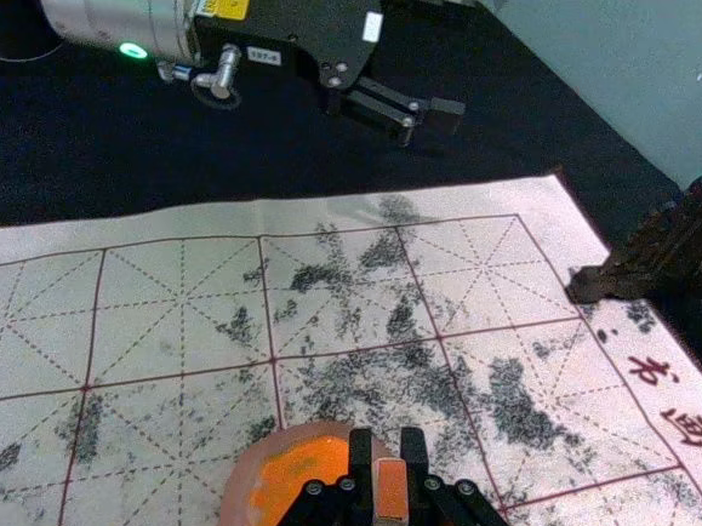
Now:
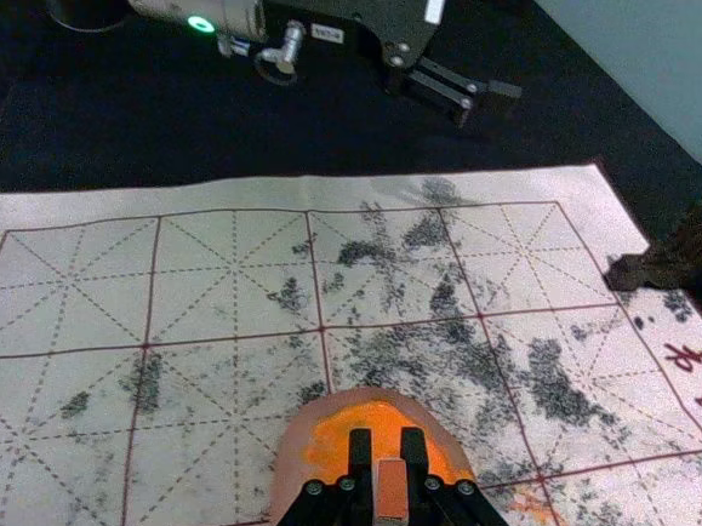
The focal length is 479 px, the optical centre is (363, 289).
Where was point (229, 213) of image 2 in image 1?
[178, 243]
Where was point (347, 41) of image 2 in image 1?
[285, 63]
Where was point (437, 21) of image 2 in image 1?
[375, 39]
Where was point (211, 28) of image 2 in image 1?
[144, 54]
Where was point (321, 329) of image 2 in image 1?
[273, 360]
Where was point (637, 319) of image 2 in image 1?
[600, 332]
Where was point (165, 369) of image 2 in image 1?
[106, 412]
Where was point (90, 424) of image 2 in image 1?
[20, 479]
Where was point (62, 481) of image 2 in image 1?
out of view
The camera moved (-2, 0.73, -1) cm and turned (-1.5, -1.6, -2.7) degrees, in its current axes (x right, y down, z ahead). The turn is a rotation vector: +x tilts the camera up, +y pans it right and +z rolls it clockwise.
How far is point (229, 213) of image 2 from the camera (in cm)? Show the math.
In image 1: (178, 243)
Lens distortion: small
With the camera's turn undone = (178, 243) rotated by (1.5, 1.6, 2.7) degrees = (195, 223)
Shift in x = 195 - 229 = -34 px
Pixels from centre = 195 - 363 = -168 px
Depth = (focal length * move right - pixels from centre * move ahead) / shift = (479 * (-2) - (-168) * (-1)) / (-34) = (-958 - 168) / (-34) = -1126 / (-34) = 33.1 cm
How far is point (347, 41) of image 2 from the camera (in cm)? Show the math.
In image 1: (285, 63)
Lens distortion: small
With the camera's turn undone = (285, 63) rotated by (1.5, 1.6, 2.7) degrees = (309, 45)
Shift in x = 309 - 347 = -38 px
Pixels from centre = 309 - 363 = -54 px
Depth = (focal length * move right - pixels from centre * move ahead) / shift = (479 * (-2) - (-54) * (-1)) / (-38) = (-958 - 54) / (-38) = -1012 / (-38) = 26.6 cm
